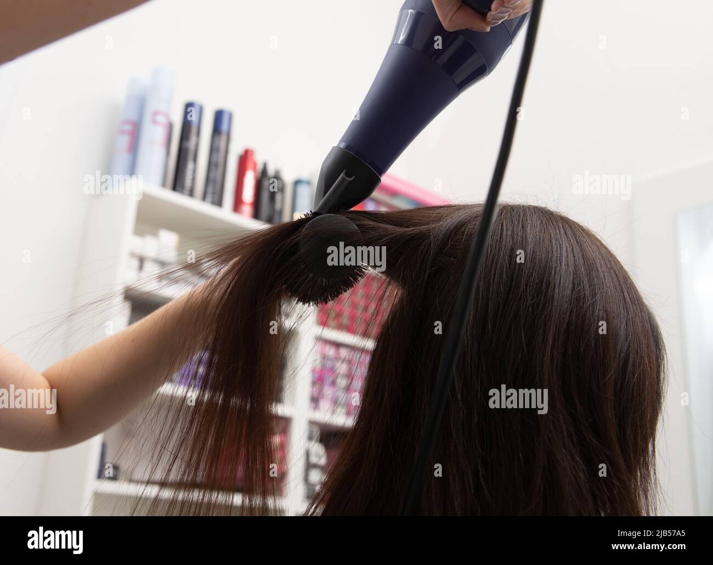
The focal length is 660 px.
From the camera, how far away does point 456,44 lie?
1.66ft

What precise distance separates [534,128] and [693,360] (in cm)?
89

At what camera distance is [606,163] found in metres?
1.93

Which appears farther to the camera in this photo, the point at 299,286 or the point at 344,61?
the point at 344,61

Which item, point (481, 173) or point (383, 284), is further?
point (481, 173)

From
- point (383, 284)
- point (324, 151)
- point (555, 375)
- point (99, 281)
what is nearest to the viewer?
point (555, 375)

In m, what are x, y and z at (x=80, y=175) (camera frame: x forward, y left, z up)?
(1.68, 0.70, 0.27)

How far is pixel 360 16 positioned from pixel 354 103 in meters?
0.35

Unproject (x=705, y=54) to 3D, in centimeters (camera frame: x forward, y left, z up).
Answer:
(177, -94, 61)

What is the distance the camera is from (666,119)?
6.01 ft

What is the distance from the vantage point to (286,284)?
1.81 ft

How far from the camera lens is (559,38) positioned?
2.11m

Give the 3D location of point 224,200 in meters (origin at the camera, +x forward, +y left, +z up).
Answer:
(1.95, 0.39, 0.24)

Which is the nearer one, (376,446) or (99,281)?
(376,446)

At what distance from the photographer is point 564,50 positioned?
6.84 feet

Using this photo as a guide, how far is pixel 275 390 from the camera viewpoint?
0.57 m

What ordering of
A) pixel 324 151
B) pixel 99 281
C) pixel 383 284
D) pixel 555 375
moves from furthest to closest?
1. pixel 324 151
2. pixel 99 281
3. pixel 383 284
4. pixel 555 375

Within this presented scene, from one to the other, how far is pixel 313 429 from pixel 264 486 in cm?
123

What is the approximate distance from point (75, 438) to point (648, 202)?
62.9 inches

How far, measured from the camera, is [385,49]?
2.47 metres

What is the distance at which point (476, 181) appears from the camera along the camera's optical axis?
2307 mm

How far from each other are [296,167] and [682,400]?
4.31 feet

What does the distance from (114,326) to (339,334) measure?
514mm
